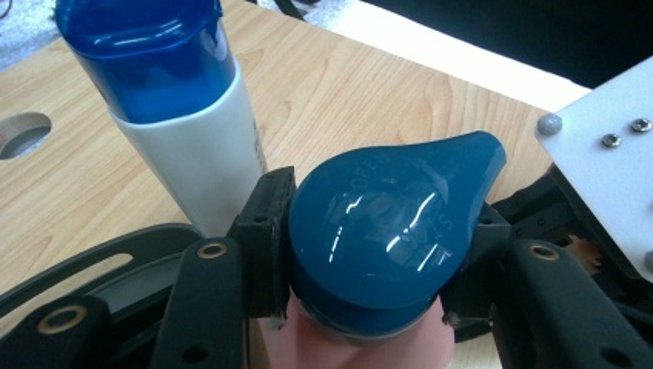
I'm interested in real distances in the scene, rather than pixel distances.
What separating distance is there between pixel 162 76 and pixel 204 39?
0.47 inches

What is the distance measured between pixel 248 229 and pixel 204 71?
0.123 feet

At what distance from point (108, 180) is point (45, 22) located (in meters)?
1.684

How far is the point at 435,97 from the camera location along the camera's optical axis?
289 mm

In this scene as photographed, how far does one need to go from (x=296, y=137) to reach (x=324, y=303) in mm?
199

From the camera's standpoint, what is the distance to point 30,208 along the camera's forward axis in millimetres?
230

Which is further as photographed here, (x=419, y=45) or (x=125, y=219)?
(x=419, y=45)

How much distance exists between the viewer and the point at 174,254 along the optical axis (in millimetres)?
205

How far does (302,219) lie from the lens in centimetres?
7.9

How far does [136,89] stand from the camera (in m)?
0.073

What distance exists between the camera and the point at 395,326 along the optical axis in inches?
3.18

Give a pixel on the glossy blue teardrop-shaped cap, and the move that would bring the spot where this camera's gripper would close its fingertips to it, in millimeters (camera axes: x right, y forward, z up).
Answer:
(390,231), offset (4, -41, -3)

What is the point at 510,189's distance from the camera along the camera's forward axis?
239 mm

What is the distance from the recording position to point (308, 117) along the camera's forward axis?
0.904ft

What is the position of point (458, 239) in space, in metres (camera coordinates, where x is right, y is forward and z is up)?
(0.030, 0.076, -0.012)

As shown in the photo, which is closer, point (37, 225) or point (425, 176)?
point (425, 176)

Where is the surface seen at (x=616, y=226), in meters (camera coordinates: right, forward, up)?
(0.080, 0.092, -0.012)

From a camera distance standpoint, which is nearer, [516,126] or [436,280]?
[436,280]
